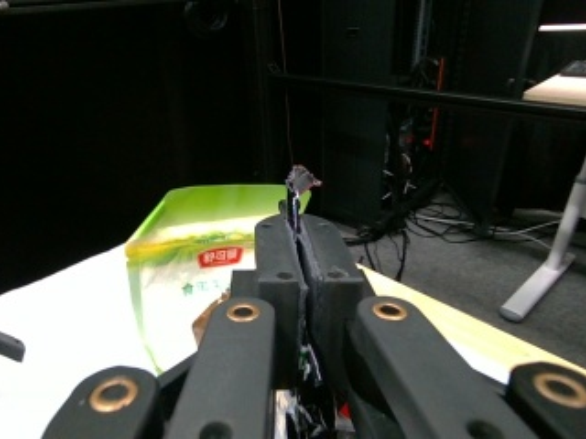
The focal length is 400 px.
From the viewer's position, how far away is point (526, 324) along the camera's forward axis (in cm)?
136.1

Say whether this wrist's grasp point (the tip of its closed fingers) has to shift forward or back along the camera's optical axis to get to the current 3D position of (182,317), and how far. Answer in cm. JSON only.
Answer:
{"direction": "forward", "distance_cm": 22.2}

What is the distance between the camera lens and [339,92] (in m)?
1.257

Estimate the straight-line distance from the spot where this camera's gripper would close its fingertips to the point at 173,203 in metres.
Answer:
0.203

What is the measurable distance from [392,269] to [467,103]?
0.791m

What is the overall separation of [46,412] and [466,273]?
1539 millimetres

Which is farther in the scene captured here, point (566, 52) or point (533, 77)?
point (566, 52)

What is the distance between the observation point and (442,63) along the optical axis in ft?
5.975

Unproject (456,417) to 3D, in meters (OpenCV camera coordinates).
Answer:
(0.020, 0.024, 0.050)

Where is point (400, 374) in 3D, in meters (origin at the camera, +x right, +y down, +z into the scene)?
(0.015, 0.022, 0.057)

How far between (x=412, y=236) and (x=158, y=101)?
1229mm

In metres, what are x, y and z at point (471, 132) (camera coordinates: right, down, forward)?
(0.747, -0.367, 1.740)

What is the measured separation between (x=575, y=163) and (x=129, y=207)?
1.845 meters

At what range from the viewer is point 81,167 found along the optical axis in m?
1.184

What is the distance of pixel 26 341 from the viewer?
1.426 feet

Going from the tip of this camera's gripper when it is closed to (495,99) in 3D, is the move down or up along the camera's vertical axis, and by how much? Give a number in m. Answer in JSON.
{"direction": "up", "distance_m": 0.291}

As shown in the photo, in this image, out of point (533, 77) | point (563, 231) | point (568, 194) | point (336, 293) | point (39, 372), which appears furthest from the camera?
point (568, 194)

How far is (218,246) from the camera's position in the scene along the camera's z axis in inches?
13.14

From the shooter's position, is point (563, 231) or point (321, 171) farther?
point (321, 171)

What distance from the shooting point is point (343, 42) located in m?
1.531

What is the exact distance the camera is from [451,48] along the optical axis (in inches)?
70.49

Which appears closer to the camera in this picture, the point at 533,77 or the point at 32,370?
the point at 32,370

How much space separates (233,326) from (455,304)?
1526 mm

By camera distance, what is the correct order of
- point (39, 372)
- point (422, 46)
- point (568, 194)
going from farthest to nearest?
point (568, 194), point (422, 46), point (39, 372)

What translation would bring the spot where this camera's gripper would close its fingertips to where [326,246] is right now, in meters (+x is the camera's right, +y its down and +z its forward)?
(0.008, 0.000, -0.021)

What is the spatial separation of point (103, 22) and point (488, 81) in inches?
52.88

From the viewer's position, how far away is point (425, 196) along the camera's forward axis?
80.57 inches
